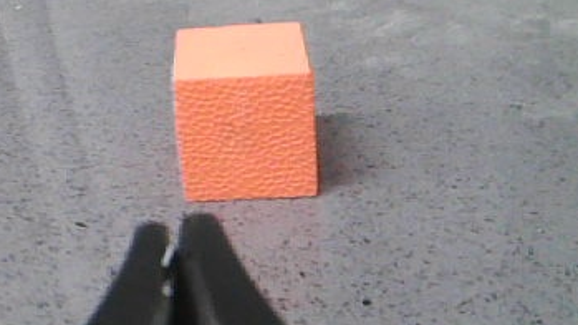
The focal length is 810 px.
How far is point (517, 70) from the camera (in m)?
0.46
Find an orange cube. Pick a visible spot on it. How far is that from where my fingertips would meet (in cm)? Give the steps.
Where the fingertips would meet: pixel (194, 281), depth ~ 11.7 cm
Orange cube: pixel (242, 77), depth ~ 33.9 cm
Ahead = object depth - fingertip depth = 33.9 - 11.7 = 22.2 cm
Right of the fingertips ~ 2.6 cm
Down from the fingertips ~ -2.4 cm
Distance = sqrt(ahead**2 + right**2 + down**2) = sqrt(22.2**2 + 2.6**2 + (-2.4)**2) = 22.5 cm
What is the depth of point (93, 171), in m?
0.40
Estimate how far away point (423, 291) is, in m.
0.29
